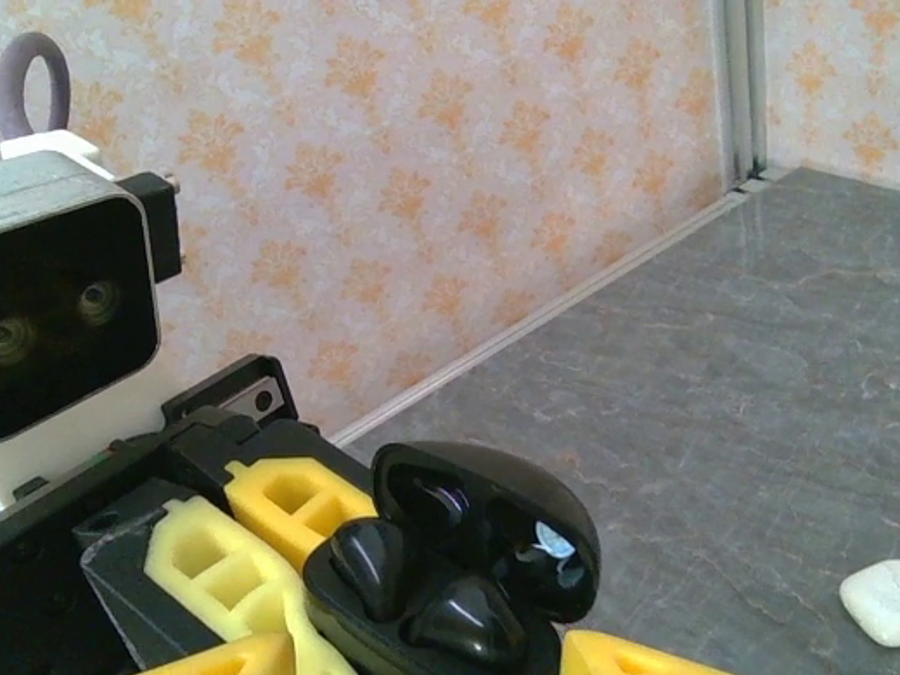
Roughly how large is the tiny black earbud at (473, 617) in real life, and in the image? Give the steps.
Physical size ≈ 1.5 cm
Endpoints: (428, 604), (524, 632)
Apparent size = √((524 − 428)² + (632 − 604)²) = 100 px
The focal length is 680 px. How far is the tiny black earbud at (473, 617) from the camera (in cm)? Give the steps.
Depth = focal length × physical size ÷ apparent size = 680 × 1.5 ÷ 100 = 10.2 cm
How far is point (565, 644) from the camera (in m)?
0.088
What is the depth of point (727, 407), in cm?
53.5
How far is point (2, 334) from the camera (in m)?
0.115
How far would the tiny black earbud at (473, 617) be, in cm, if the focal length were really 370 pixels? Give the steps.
Depth = focal length × physical size ÷ apparent size = 370 × 1.5 ÷ 100 = 5.5 cm
